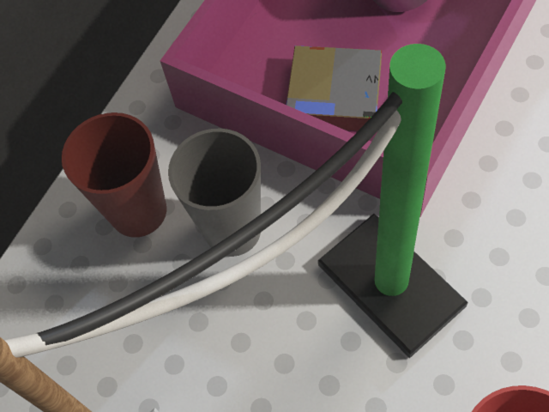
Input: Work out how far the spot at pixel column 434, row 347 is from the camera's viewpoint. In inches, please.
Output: 26.5
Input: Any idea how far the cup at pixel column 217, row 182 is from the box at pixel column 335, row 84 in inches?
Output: 6.0
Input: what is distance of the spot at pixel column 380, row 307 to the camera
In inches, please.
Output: 26.7
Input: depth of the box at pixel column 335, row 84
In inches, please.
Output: 30.1
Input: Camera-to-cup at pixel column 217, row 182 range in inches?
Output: 27.9
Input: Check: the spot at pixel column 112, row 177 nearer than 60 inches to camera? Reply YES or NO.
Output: YES
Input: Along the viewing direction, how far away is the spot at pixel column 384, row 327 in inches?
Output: 26.4
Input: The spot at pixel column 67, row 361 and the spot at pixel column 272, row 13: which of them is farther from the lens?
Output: spot at pixel column 272, row 13
